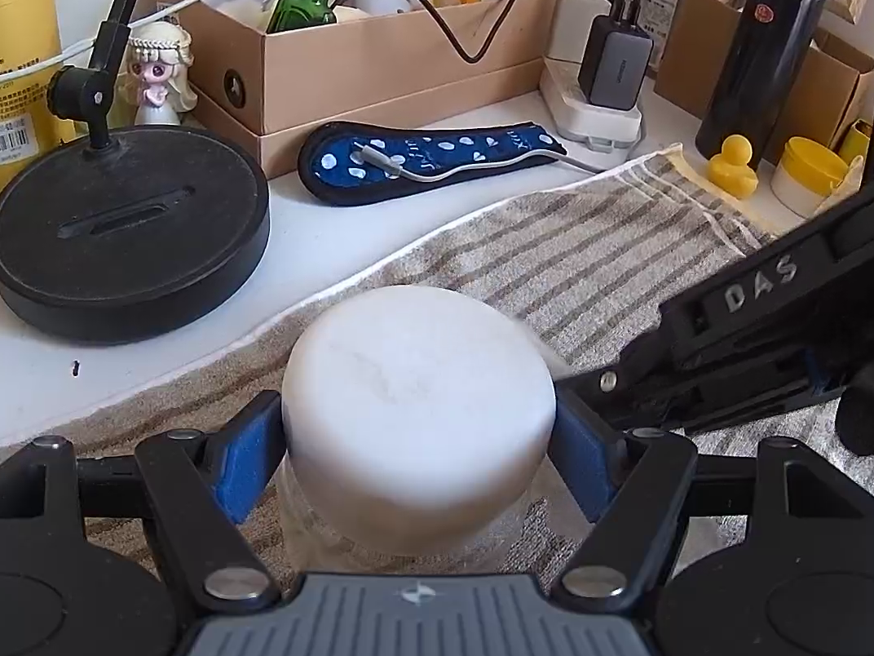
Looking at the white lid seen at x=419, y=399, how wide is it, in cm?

5.5 cm.

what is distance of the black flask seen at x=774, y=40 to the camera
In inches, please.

15.4 in.

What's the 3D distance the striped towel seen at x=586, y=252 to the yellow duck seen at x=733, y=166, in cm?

18.2 cm.

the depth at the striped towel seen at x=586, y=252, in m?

0.349 m.

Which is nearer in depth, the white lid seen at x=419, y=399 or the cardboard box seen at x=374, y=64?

The white lid.

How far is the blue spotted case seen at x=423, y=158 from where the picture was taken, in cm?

39.2 cm.

